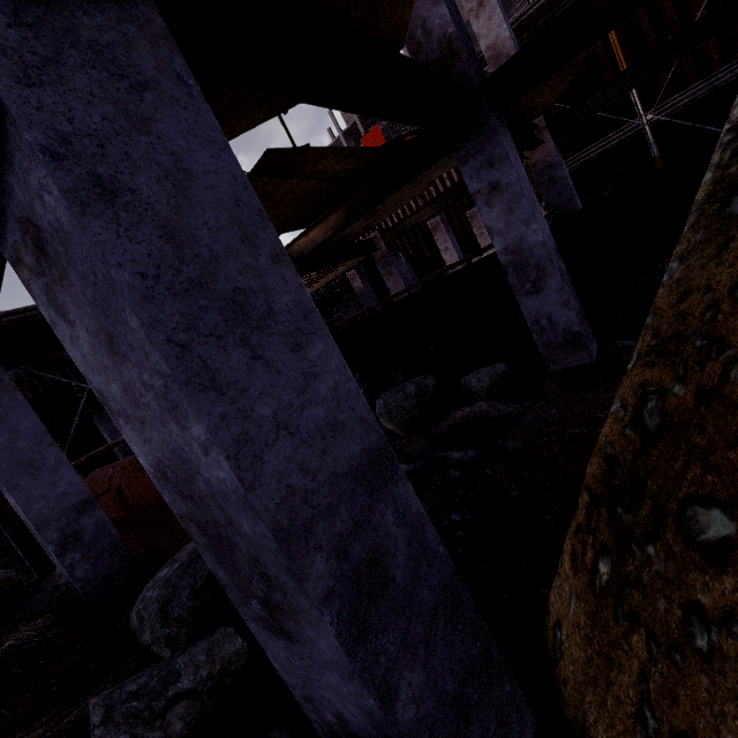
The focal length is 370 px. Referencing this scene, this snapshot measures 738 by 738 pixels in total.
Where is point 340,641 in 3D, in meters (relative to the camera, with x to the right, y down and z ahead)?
(-0.09, 0.82, 1.11)

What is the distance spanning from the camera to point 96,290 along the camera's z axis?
1000 mm

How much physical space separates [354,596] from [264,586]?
1.00 feet

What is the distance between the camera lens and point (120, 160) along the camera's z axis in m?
1.02

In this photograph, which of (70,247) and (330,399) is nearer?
(70,247)

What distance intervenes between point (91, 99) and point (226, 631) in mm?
3288

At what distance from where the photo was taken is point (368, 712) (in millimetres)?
1200

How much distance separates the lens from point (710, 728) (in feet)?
4.19

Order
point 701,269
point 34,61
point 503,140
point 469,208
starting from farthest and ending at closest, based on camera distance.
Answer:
point 469,208, point 503,140, point 701,269, point 34,61

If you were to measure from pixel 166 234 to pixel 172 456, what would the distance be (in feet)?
2.24

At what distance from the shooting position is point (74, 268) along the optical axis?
102 cm

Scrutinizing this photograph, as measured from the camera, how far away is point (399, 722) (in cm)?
119

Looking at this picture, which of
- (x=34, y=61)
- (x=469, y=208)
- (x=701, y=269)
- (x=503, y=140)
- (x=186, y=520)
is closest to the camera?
(x=34, y=61)

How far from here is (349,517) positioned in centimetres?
126

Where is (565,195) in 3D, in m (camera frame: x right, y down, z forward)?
(4.57, -4.03, 8.57)

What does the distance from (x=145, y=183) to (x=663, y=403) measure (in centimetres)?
195

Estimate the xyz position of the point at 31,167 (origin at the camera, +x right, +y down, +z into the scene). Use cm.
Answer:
(-84, -50, 91)

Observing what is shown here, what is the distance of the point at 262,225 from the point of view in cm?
133

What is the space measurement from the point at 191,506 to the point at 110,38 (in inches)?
58.3

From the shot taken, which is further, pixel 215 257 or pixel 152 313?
pixel 215 257

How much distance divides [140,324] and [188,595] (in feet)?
9.51

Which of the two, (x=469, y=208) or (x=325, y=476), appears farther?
(x=469, y=208)

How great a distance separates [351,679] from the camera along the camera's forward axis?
3.83ft
